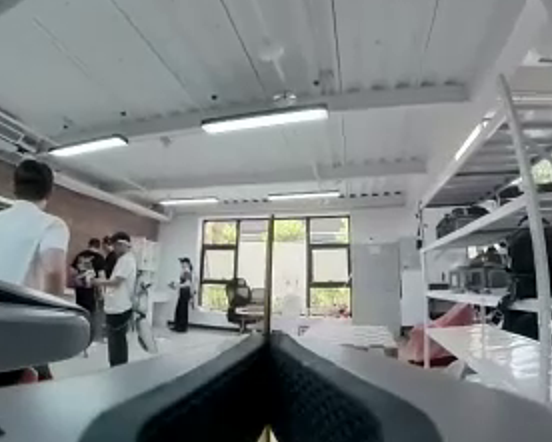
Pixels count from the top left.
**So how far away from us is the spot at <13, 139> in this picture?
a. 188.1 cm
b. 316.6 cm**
b

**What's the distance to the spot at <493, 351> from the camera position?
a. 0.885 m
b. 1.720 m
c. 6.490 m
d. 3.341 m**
b

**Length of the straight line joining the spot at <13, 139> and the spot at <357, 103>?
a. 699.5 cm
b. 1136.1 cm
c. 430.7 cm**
c

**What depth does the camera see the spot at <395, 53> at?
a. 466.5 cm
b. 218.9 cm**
b

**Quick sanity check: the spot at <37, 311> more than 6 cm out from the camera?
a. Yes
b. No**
a

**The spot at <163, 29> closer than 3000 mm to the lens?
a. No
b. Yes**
b

